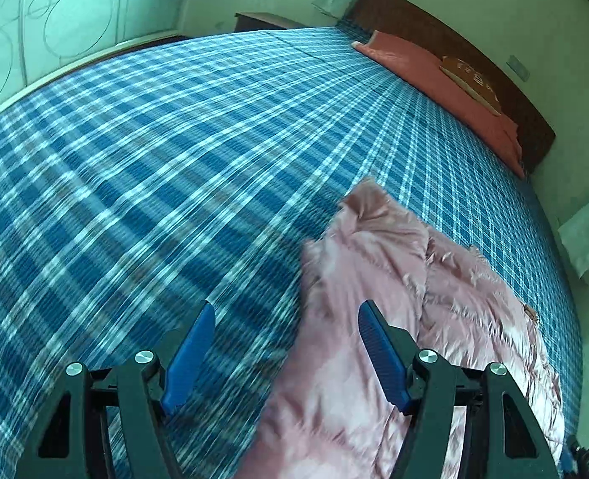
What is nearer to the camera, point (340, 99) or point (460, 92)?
point (340, 99)

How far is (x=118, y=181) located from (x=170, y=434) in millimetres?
178

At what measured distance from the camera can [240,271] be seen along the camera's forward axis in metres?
0.17

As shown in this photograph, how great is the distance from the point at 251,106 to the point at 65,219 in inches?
9.64

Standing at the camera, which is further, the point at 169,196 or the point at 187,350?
the point at 169,196

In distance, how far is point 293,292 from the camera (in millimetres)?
174

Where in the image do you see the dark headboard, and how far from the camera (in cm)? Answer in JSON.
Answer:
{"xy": [456, 52], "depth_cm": 94.8}

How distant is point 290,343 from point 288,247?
0.07 meters

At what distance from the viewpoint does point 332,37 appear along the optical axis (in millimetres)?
812

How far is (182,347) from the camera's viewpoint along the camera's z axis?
7.8cm

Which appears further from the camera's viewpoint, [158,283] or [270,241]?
[270,241]

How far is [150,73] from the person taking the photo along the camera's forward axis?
26.5 centimetres

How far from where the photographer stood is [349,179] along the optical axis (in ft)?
0.89

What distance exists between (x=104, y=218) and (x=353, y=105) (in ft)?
1.39

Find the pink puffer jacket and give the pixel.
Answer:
[400, 295]

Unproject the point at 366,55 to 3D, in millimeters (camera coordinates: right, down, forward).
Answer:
(307, -760, 851)

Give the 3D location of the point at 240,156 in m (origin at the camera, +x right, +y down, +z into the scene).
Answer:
(-0.049, -0.076, 0.227)

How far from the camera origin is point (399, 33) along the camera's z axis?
1.02 meters

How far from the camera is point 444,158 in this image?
461mm
